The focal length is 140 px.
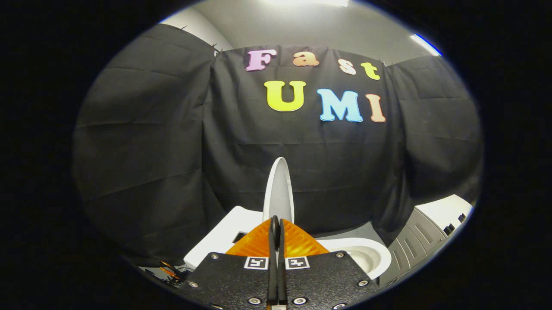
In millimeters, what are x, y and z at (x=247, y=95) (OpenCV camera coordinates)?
(-251, -567, 941)

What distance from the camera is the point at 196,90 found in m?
0.794

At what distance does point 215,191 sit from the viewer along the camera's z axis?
1.002m

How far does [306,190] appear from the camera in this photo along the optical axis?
40.65 inches

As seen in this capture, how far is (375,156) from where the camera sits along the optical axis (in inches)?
39.81

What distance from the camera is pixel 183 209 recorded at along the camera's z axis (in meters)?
0.682

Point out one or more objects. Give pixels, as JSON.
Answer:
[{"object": "open white toilet bowl", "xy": [366, 253]}, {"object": "white toilet lid", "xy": [280, 185]}]

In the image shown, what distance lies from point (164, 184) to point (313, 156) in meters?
1.004

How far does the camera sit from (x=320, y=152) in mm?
1000

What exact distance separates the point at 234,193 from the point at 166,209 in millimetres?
549

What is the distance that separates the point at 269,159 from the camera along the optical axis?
3.290ft

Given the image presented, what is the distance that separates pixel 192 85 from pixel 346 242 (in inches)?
56.12

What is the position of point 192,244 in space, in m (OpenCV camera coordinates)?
(-0.607, 0.658, 0.654)

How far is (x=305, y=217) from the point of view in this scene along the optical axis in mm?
1074

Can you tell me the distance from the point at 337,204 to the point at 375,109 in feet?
3.311
